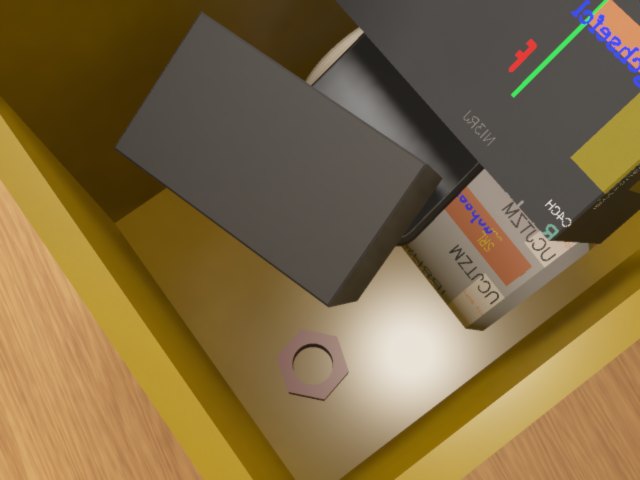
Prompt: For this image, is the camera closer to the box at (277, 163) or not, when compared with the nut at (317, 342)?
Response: Yes

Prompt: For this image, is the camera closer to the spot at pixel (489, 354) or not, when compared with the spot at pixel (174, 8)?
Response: No

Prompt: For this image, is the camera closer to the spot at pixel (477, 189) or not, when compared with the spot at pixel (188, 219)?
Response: Yes

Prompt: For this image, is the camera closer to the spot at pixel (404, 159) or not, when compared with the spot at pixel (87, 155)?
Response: Yes

